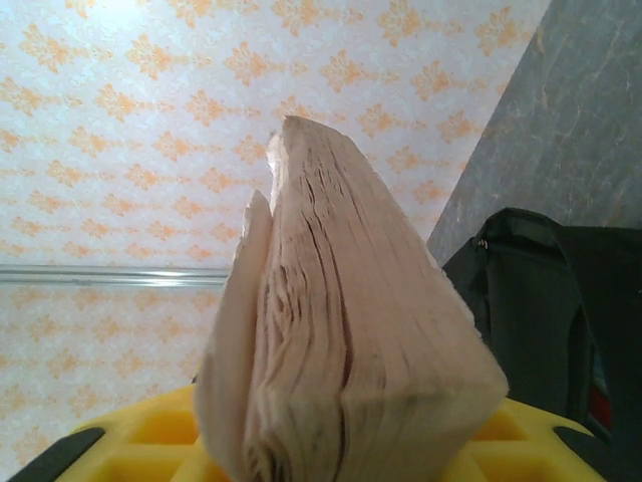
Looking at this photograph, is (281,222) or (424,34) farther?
(424,34)

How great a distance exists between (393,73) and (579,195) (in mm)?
275

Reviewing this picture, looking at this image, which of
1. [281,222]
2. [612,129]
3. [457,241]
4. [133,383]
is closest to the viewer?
[281,222]

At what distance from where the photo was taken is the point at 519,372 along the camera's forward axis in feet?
1.055

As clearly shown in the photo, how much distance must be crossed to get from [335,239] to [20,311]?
97.1 cm

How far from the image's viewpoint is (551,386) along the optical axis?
0.292m

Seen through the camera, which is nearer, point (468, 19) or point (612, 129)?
point (612, 129)

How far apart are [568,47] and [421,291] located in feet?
1.529

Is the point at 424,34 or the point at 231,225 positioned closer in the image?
the point at 424,34

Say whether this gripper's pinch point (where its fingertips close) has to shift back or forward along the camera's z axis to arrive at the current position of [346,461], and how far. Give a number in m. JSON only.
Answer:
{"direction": "back", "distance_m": 0.038}

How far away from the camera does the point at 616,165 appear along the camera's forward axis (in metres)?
0.344

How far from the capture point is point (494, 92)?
54.0 cm

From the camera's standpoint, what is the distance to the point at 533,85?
46.4 centimetres

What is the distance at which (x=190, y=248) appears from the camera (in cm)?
81.6

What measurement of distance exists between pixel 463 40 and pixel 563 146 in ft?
0.610

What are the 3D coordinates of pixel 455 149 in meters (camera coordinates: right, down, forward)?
(0.209, -0.142, 0.626)

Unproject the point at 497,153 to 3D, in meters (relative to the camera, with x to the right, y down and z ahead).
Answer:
(0.238, -0.117, 0.540)

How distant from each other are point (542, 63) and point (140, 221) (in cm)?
68.9

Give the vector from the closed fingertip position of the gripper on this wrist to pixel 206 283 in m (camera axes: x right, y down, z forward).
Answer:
(-0.265, 0.067, 0.777)

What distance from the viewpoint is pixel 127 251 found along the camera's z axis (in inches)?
31.86

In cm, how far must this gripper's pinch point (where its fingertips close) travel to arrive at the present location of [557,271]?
27.9

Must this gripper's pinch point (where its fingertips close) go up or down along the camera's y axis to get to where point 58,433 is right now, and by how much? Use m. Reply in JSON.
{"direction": "down", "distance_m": 0.307}

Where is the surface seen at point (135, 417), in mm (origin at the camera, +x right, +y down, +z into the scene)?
(-33, 31, 68)

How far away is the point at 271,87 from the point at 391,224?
50.6cm

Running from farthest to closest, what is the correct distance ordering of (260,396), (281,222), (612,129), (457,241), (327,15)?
(457,241)
(327,15)
(612,129)
(281,222)
(260,396)

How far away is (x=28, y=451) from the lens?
2.168ft

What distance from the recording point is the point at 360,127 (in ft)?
1.936
